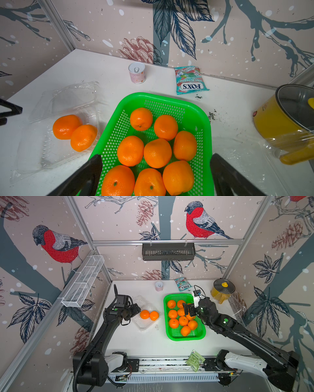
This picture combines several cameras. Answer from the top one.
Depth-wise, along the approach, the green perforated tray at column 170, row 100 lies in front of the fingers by 24 centimetres.
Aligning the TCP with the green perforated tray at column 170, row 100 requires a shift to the right.
